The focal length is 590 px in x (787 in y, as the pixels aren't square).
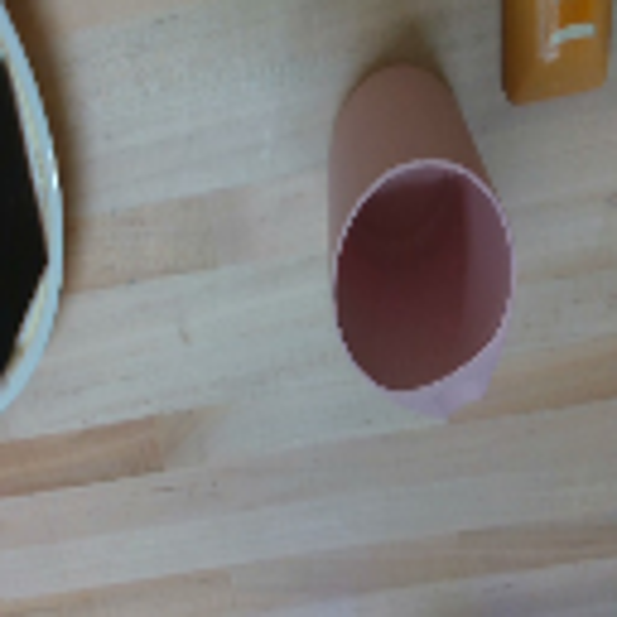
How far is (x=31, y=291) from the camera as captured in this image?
32.2 cm

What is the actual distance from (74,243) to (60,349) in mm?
53

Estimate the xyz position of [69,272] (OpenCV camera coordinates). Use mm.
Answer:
(-133, -14, 334)

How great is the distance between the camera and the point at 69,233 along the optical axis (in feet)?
1.078

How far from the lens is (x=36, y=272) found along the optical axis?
31.8cm

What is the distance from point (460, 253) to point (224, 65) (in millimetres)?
138

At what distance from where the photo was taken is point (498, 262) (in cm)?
26.0

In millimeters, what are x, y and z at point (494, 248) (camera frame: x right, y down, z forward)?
(82, -20, 265)

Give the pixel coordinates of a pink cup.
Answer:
(421, 267)

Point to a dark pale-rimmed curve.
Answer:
(21, 219)

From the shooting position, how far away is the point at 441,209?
322 millimetres

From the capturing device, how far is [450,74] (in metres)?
0.314

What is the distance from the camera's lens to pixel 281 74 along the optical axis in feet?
1.001

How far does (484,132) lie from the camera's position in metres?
0.326
